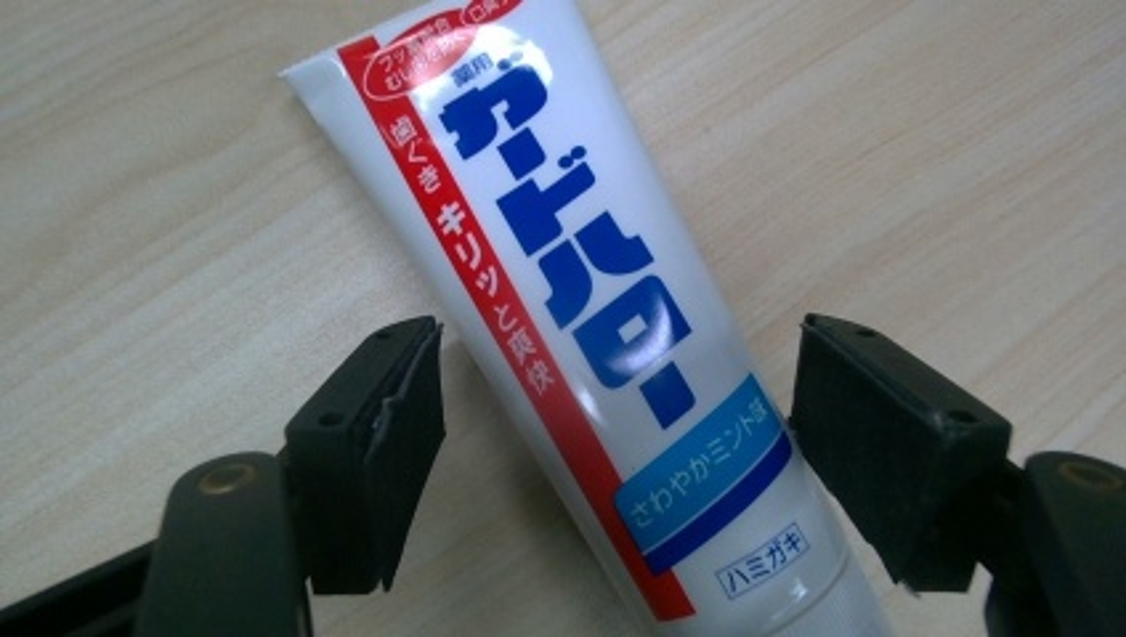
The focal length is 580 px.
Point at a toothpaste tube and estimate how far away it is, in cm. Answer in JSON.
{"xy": [463, 102], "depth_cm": 10.4}
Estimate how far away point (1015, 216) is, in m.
0.141
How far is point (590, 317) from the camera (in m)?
0.097
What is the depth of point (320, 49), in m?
0.124
